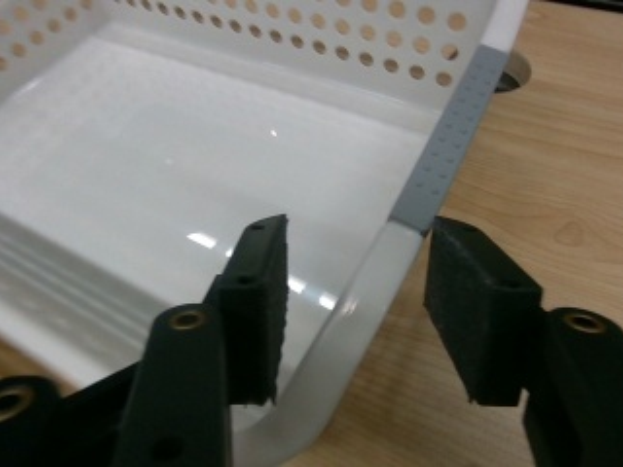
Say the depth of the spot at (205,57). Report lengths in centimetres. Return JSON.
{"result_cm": 28.3}
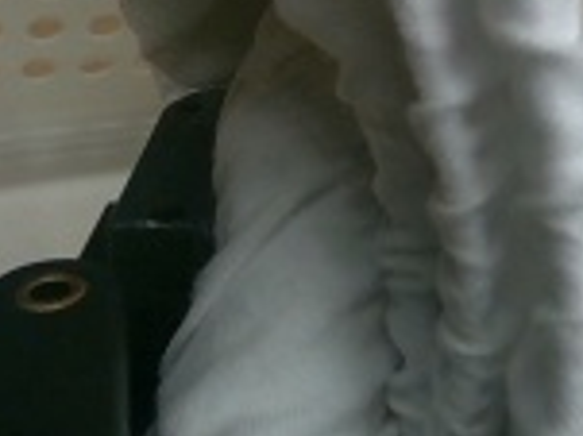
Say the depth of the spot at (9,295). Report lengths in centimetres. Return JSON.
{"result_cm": 7.3}
